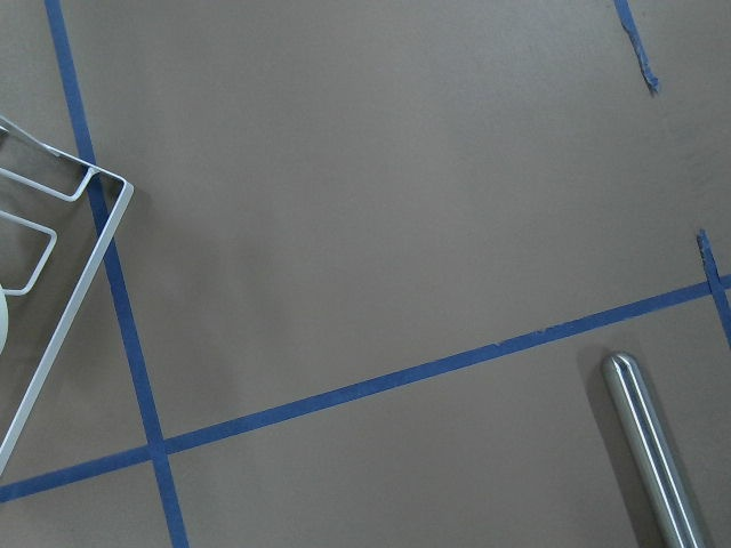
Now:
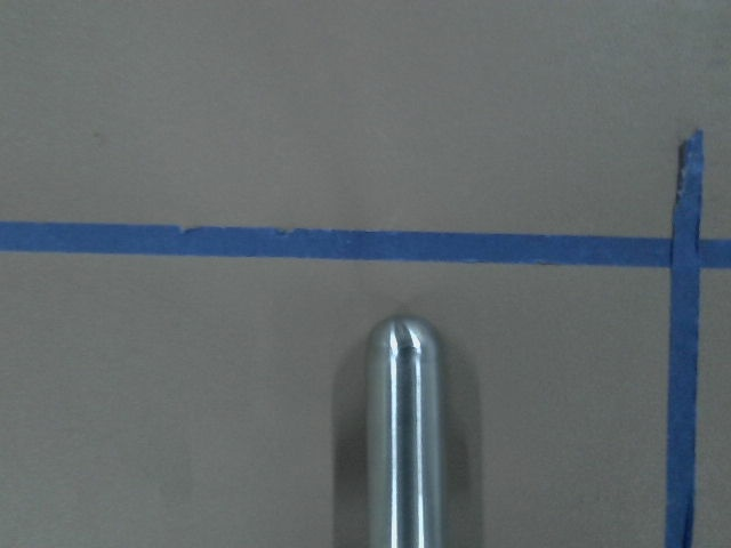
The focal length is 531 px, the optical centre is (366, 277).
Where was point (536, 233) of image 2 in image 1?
[650, 297]
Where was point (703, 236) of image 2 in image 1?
[720, 275]
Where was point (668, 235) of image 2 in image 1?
[706, 279]
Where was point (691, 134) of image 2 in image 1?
[699, 231]
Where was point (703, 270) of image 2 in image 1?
[725, 290]
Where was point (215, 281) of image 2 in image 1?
[519, 363]
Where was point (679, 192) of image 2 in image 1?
[703, 259]
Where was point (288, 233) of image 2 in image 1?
[543, 331]
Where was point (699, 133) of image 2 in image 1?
[702, 230]
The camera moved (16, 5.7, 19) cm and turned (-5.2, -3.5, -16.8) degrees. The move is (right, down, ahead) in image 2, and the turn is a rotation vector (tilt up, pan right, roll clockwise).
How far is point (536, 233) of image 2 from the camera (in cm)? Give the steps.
In image 1: (650, 297)
Lens distortion: small
With the camera's turn undone = (650, 297) rotated by (5.2, 3.5, 16.8) degrees = (679, 338)
Disparity in x = 679 - 536 = 143 px
Pixels from centre = 679 - 366 = 313 px
Depth = (focal length * move right - pixels from centre * move ahead) / disparity = (531 * 16 - 313 * 19) / 143 = (8496 - 5947) / 143 = 2549 / 143 = 17.8 cm
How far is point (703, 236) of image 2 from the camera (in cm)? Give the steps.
In image 1: (720, 275)
Lens distortion: small
With the camera's turn undone = (720, 275) rotated by (5.2, 3.5, 16.8) degrees = (758, 338)
Disparity in y = 338 - 236 = 102 px
Pixels from centre = 338 - 277 = 61 px
Depth = (focal length * move down - pixels from centre * move ahead) / disparity = (531 * 5.7 - 61 * 19) / 102 = (3026.7 - 1159) / 102 = 1867.7 / 102 = 18.3 cm
